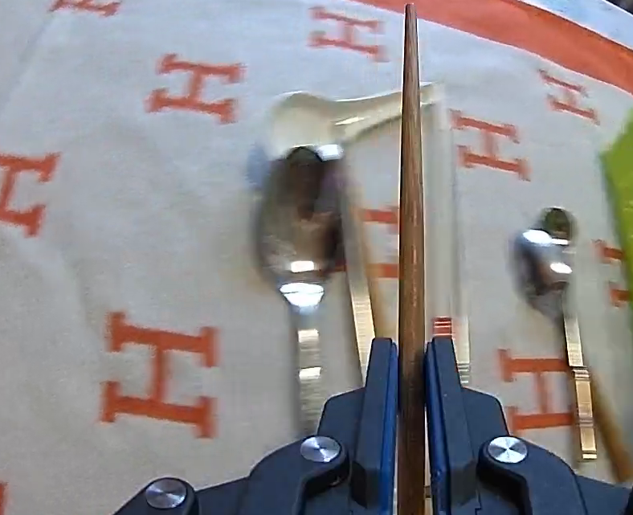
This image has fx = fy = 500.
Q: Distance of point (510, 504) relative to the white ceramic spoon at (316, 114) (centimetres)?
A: About 21.4 cm.
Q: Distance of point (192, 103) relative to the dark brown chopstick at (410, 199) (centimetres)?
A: About 15.2 cm.
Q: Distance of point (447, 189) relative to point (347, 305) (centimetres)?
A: About 9.0 cm.
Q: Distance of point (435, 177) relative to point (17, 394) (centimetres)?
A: About 23.0 cm.
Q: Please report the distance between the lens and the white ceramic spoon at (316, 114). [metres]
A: About 0.248 m.
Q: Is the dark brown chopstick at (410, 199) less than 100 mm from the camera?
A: No.
